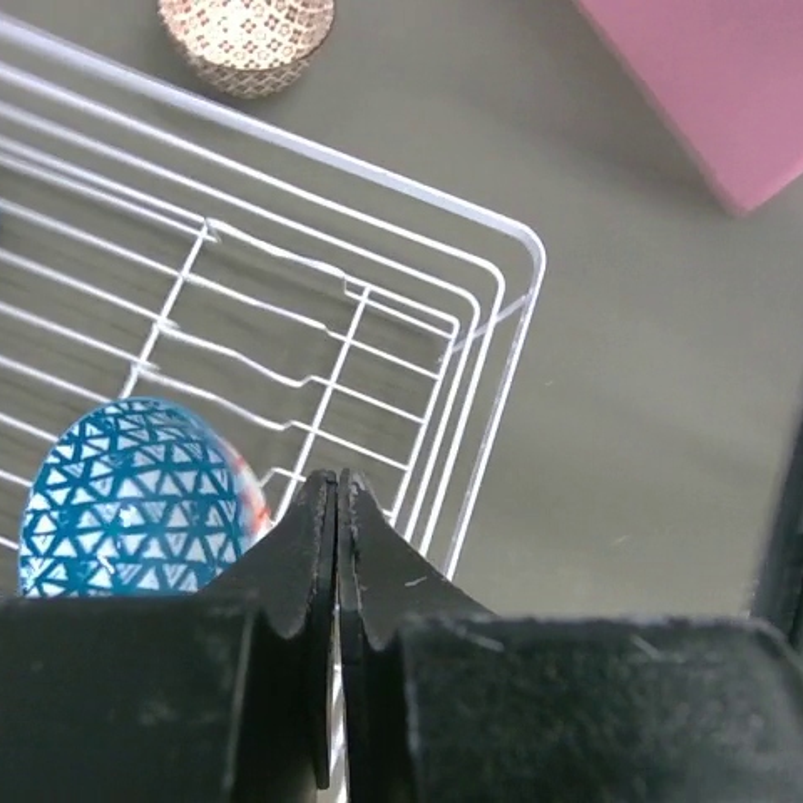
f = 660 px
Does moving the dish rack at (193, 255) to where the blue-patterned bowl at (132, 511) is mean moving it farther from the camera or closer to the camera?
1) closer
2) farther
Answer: 1
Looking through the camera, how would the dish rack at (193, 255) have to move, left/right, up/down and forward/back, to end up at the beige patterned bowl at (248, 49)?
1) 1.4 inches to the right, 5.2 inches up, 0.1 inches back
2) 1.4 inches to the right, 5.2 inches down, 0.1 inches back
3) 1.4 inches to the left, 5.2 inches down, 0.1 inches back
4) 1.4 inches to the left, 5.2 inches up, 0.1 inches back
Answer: 1
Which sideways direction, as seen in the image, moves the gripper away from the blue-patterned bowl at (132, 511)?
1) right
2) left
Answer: 1
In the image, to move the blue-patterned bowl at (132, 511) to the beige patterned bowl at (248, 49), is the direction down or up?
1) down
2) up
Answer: 2
